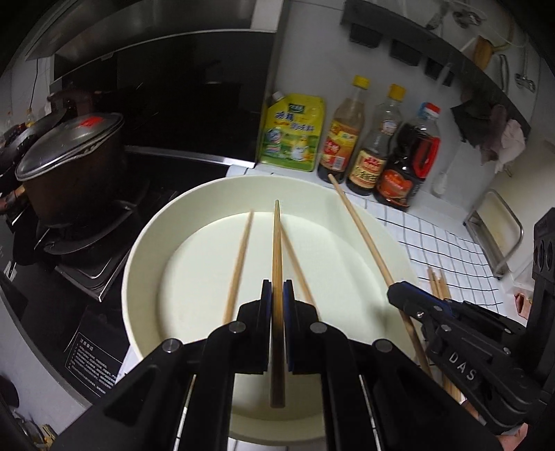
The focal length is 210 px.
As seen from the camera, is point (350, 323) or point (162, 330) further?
point (350, 323)

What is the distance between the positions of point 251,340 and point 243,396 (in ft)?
0.38

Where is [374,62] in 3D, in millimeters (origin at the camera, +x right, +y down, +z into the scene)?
(203, -356, 303)

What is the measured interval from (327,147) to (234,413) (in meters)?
0.45

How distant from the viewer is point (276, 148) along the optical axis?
44.5cm

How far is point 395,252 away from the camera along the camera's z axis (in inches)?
8.91

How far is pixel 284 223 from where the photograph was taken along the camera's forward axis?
0.966 feet

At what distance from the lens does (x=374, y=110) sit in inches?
13.31

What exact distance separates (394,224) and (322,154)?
21.2 centimetres

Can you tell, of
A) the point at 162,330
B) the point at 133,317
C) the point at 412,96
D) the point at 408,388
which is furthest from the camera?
the point at 412,96

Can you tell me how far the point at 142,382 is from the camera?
4.6 cm

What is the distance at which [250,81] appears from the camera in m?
0.32

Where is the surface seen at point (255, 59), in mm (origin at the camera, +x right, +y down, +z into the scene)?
(-38, -311, 288)

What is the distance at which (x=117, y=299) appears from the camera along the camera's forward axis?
19.2 centimetres

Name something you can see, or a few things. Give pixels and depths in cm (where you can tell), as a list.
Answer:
- chopstick (277, 243)
- yellow pouch (295, 135): 43.1 cm
- wide cream bowl (148, 243): 17.9 cm
- metal rack (496, 226)
- lidded dark pot (73, 162)

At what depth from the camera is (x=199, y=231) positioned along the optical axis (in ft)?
0.84

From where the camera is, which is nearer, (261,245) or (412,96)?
(261,245)

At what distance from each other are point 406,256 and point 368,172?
24.9 centimetres
